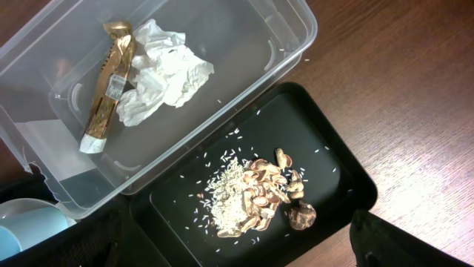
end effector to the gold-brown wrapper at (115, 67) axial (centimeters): 23.7
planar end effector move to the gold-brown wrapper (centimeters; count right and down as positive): (-15.2, -2.1)
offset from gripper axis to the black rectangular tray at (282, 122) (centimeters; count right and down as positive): (6.2, 4.9)
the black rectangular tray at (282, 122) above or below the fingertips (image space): above
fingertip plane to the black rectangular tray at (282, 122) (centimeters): 22.7
